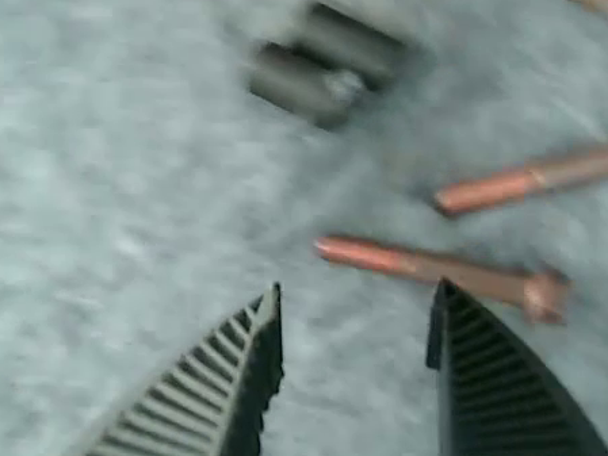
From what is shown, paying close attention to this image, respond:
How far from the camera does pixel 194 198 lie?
19.8 cm

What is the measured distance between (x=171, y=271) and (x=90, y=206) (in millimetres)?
36

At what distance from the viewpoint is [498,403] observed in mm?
92

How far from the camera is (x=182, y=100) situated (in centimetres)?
20.0

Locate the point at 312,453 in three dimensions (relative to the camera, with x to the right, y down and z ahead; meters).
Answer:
(0.003, 0.069, 0.187)

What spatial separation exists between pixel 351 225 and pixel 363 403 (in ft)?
0.18

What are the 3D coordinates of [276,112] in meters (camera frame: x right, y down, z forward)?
(-0.009, -0.036, 0.193)

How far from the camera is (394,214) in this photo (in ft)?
0.61

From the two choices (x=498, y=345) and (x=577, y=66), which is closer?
(x=498, y=345)

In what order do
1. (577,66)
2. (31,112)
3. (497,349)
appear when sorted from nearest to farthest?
(497,349) < (577,66) < (31,112)

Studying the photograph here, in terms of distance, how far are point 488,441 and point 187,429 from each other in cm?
4.3

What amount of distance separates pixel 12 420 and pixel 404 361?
0.13 m

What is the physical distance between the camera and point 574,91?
0.17 meters

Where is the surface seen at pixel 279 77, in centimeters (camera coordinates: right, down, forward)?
(-0.7, -4.6, 18.7)

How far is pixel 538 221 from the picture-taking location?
0.17 meters

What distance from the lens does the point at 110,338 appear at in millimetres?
204

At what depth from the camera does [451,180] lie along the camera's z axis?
0.598 ft

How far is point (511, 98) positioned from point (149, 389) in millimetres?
134

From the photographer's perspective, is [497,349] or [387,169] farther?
[387,169]

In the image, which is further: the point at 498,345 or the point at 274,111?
the point at 274,111

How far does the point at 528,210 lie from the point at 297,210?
7.0cm

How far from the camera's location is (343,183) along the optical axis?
189 mm

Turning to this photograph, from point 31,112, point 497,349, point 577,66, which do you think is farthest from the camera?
point 31,112
